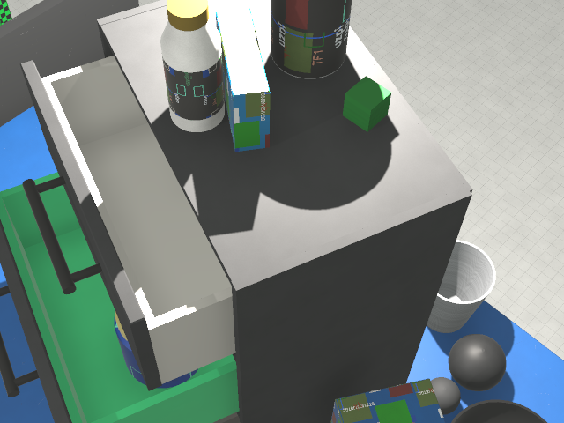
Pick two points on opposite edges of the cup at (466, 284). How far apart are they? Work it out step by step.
True span ≈ 11.2 cm
Opposite edges: (450, 332), (479, 249)
Span in pixels = sqrt((479 - 450)^2 + (332 - 249)^2) = 88 px
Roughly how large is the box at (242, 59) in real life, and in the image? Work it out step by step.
True span ≈ 11.3 cm
Opposite edges: (237, 9), (253, 149)
Span in pixels = sqrt((253 - 237)^2 + (149 - 9)^2) = 141 px
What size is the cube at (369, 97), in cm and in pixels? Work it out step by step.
True span ≈ 3.7 cm
Opposite edges: (353, 122), (379, 84)
Span in pixels = sqrt((379 - 353)^2 + (122 - 84)^2) = 46 px
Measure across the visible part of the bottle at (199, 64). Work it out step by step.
True span ≈ 4.4 cm
Opposite edges: (163, 67), (221, 63)
Span in pixels = sqrt((221 - 163)^2 + (67 - 63)^2) = 58 px
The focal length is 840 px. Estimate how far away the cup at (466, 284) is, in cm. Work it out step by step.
Distance from the camera = focal length * true span / span in pixels = 840 * 11.2 / 88 = 106.9 cm
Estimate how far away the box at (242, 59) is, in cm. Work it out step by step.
Distance from the camera = focal length * true span / span in pixels = 840 * 11.3 / 141 = 67.3 cm
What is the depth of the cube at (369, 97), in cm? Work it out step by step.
Distance from the camera = focal length * true span / span in pixels = 840 * 3.7 / 46 = 67.6 cm
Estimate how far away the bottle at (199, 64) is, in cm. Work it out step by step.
Distance from the camera = focal length * true span / span in pixels = 840 * 4.4 / 58 = 63.7 cm
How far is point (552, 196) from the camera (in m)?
2.260
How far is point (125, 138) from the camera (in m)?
0.851
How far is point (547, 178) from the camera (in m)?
2.294
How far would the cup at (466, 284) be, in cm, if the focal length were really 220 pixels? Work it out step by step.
Distance from the camera = focal length * true span / span in pixels = 220 * 11.2 / 88 = 28.0 cm
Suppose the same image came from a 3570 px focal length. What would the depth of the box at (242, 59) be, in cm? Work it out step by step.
Distance from the camera = focal length * true span / span in pixels = 3570 * 11.3 / 141 = 286.1 cm
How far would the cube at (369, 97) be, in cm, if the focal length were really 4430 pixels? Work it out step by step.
Distance from the camera = focal length * true span / span in pixels = 4430 * 3.7 / 46 = 356.3 cm
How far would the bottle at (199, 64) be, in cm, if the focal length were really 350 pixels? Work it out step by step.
Distance from the camera = focal length * true span / span in pixels = 350 * 4.4 / 58 = 26.6 cm
